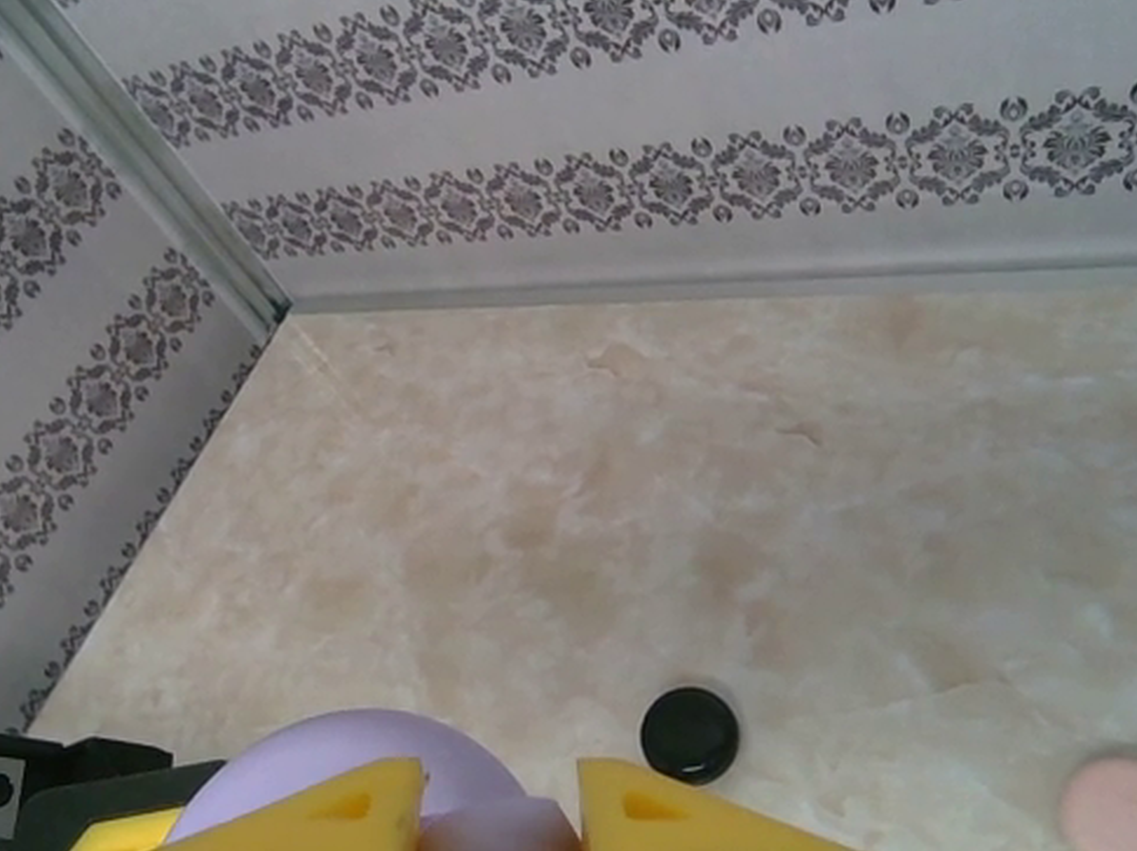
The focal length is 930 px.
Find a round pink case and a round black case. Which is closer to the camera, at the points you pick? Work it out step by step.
Round pink case: at (1133, 819), depth ~ 35.6 cm
Round black case: at (690, 732), depth ~ 45.4 cm
Depths: 35.6 < 45.4
Closer: round pink case
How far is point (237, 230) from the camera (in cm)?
87.2
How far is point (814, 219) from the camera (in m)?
0.611
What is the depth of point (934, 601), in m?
0.459
